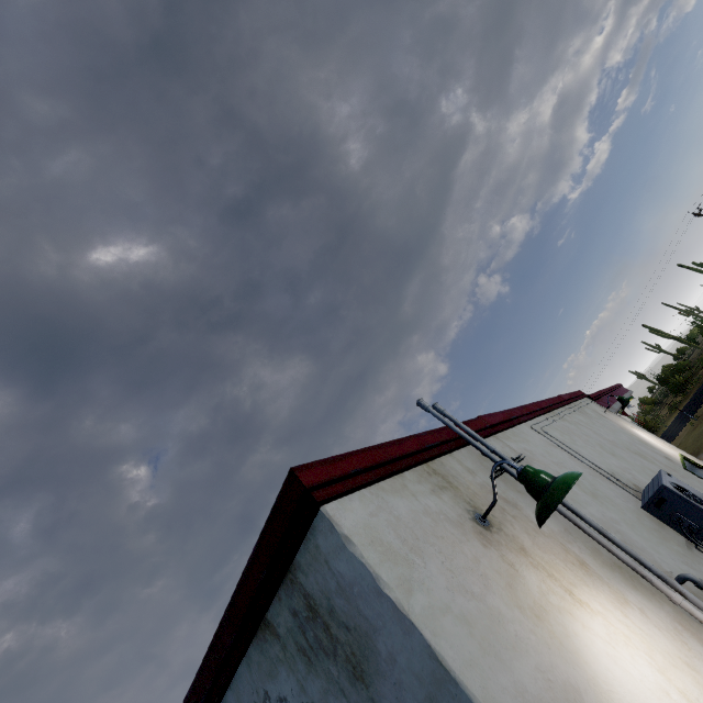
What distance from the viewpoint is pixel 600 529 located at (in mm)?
3006

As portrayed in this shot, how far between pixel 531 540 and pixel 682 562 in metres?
2.03

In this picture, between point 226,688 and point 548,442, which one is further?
point 548,442

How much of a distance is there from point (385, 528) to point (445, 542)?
0.43m

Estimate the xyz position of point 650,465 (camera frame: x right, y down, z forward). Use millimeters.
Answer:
(5329, 2024, 6258)

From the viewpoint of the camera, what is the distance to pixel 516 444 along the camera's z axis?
4.36 meters

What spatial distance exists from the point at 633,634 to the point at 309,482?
2.23 meters

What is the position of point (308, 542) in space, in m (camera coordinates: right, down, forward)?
(-0.26, 1.15, 2.12)

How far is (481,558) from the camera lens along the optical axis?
2230mm

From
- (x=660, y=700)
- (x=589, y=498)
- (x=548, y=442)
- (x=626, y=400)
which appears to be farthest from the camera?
(x=626, y=400)

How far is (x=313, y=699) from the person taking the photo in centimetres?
203

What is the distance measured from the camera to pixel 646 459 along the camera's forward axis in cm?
649

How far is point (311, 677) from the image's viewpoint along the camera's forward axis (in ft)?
6.73

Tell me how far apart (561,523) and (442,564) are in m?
1.67

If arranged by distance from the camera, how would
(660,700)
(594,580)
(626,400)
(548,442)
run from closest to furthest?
(660,700) < (594,580) < (548,442) < (626,400)

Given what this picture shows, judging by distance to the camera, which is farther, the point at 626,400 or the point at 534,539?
the point at 626,400

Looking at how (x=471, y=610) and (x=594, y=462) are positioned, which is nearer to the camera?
(x=471, y=610)

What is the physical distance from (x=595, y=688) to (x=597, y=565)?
1.19 meters

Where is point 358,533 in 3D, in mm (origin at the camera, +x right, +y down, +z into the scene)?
(40, 1030, 1992)

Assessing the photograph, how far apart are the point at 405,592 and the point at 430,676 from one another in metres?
0.32

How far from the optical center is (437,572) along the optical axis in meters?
1.97

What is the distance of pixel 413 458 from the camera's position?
2883mm

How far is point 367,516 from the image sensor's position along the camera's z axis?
7.02 feet
